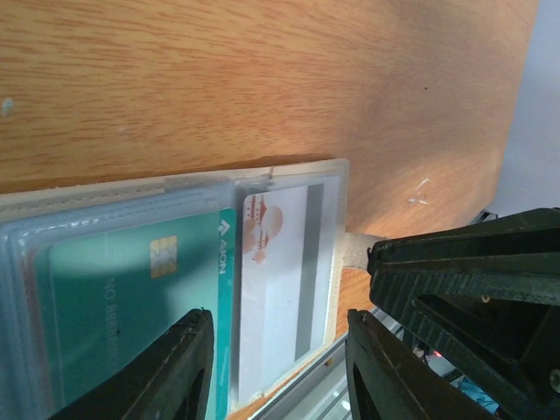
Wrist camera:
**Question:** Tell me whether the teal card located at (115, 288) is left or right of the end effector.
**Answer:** left

